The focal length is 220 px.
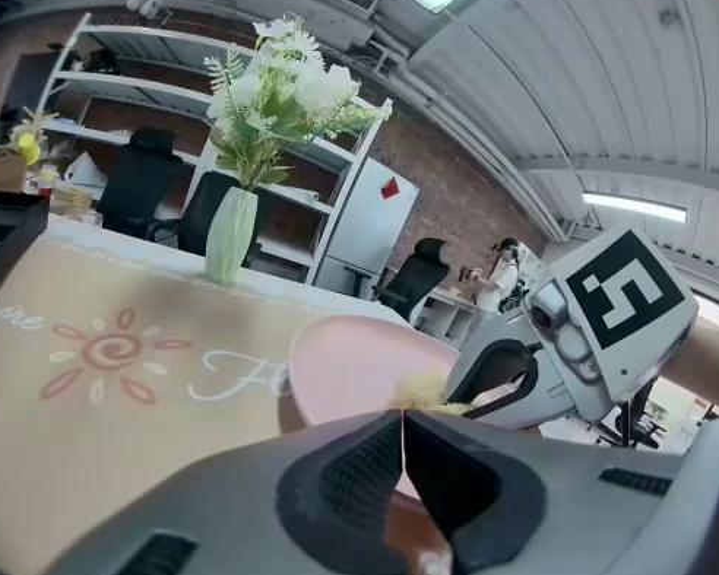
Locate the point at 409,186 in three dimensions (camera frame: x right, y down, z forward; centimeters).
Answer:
(40.2, -86.3, 174.6)

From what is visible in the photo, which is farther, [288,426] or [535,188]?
[535,188]

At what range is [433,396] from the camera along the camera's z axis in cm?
17.0

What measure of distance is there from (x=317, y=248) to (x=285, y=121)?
149.3cm

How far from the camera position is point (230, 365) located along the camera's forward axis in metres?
0.162

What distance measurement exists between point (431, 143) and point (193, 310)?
2.856 meters

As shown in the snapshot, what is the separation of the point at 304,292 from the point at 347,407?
0.264 meters

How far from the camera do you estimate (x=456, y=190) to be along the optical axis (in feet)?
8.325

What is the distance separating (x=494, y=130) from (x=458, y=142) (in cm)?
53.4

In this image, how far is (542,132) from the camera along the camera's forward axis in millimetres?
1658

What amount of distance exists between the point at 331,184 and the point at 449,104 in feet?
4.824

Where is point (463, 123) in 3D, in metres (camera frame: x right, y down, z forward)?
(1.024, -1.771, 1.877)

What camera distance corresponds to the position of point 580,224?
264.2cm

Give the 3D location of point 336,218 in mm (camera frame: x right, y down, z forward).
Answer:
(-180, -532, 1684)

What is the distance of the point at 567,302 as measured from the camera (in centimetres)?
9.7

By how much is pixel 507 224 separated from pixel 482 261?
76.9 cm

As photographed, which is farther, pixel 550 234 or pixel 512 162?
pixel 550 234

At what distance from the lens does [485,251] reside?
2983 millimetres

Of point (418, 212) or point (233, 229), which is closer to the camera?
point (233, 229)

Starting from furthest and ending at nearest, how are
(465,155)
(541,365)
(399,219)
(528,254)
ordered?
(528,254), (465,155), (399,219), (541,365)

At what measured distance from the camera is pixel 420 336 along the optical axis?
301mm

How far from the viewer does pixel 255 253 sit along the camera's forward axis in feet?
3.837

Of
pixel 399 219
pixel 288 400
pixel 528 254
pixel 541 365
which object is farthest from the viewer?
pixel 528 254
